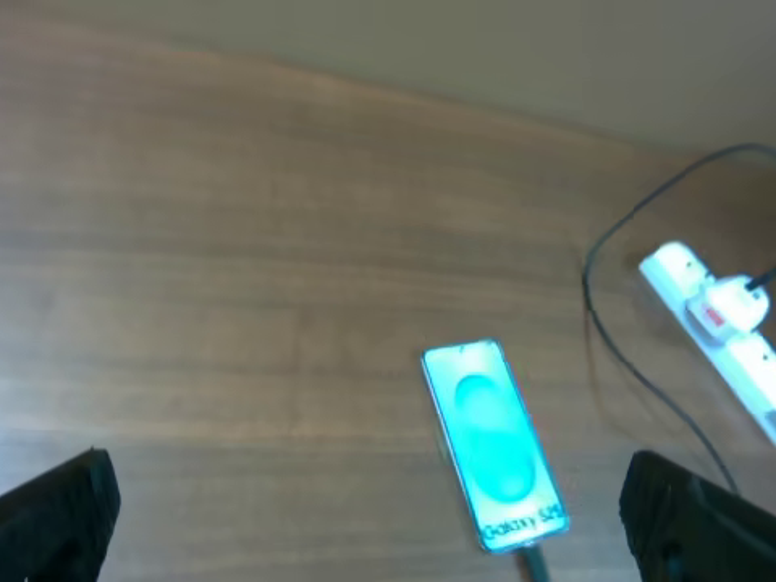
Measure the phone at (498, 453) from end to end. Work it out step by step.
True size ≈ 14.6 cm
Edges: (462, 345), (528, 543)
Apparent size = √((528 − 462)² + (543 − 345)²) = 209 px
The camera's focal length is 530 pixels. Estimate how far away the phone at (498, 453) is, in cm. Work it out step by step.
Distance = focal length × true size ÷ apparent size = 530 × 14.6 ÷ 209 = 37.0 cm
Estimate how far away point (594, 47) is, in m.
0.551
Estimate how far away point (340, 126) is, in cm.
51.9
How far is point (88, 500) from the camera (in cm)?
8.5
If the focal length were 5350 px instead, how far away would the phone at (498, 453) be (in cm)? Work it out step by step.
Distance = focal length × true size ÷ apparent size = 5350 × 14.6 ÷ 209 = 373.7 cm
